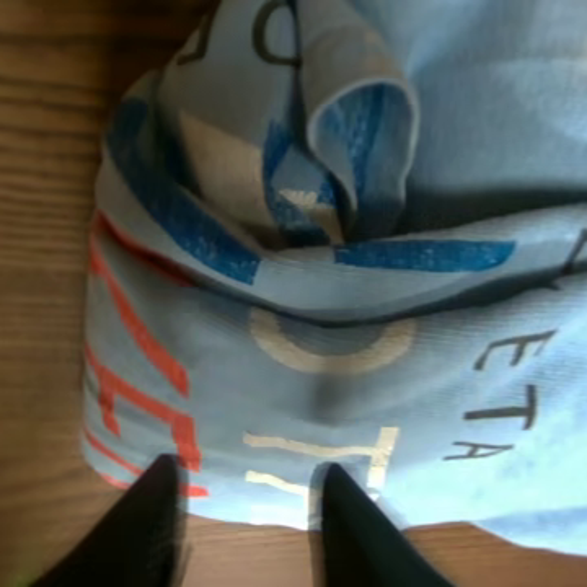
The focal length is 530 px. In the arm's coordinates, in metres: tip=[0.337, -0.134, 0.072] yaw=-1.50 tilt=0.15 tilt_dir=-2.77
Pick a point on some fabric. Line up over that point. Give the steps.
Fabric: pixel (431, 282)
Spot straight below the gripper: (245, 417)
Error right in the image: about 0.031 m
Error up in the image: about 0.033 m
Image right, in the arm's axes = (cos(yaw), sin(yaw)) = (cos(-1.50), sin(-1.50)) = (0.071, -0.997)
Image up, in the arm's axes = (-sin(yaw), cos(yaw)) = (0.997, 0.071)
Move = error right * image right + error up * image up = 0.031 * (0.071, -0.997) + 0.033 * (0.997, 0.071) = (0.035, -0.029) m
Target = tip + move = (0.337, -0.134) + (0.035, -0.029) = (0.372, -0.163) m
Length of the move = sqrt(0.035^2 + (-0.029)^2) = 0.045 m
Lined up before the move (within 0.02 m)? 0.045 >= 0.02, so no
